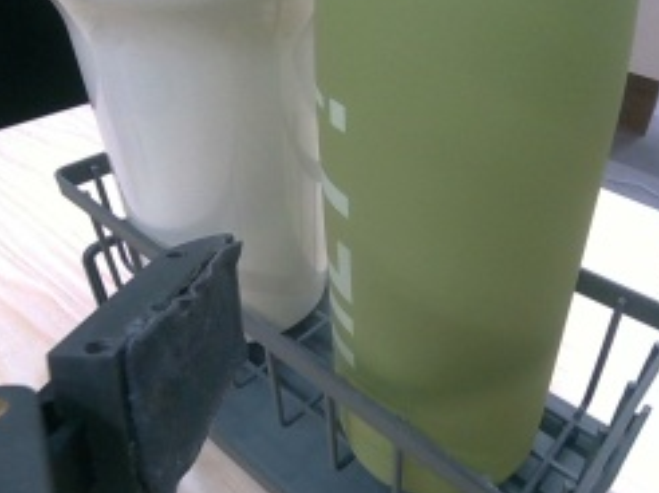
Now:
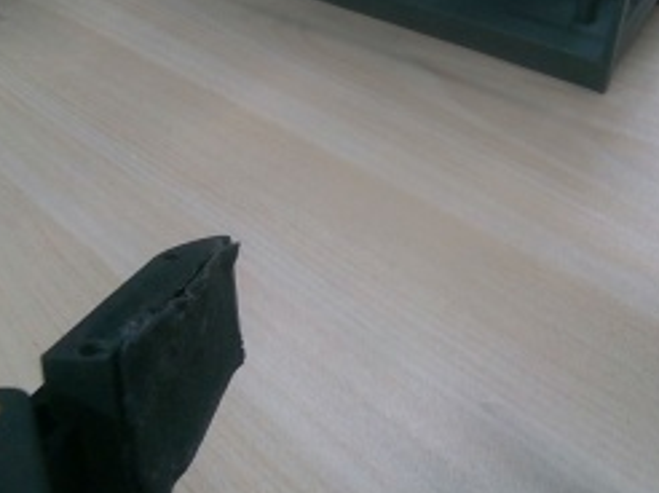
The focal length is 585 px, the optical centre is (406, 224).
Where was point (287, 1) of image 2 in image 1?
hidden
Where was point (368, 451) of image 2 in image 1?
out of view
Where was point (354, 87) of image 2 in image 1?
out of view
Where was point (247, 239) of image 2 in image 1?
out of view
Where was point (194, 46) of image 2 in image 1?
out of view
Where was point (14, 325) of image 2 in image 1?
out of view
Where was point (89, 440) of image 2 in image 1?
on the gripper
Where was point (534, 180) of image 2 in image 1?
out of view
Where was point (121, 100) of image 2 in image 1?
out of view
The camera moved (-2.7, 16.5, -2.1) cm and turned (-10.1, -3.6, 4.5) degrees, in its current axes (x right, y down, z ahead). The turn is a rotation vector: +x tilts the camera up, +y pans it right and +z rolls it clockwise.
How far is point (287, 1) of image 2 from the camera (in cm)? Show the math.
Same point in image 1: hidden, so can't triangulate
Estimated depth ≈ 30.2 cm
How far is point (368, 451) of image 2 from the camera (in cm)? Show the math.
Same point in image 1: out of view, so can't triangulate
Estimated depth ≈ 13.7 cm
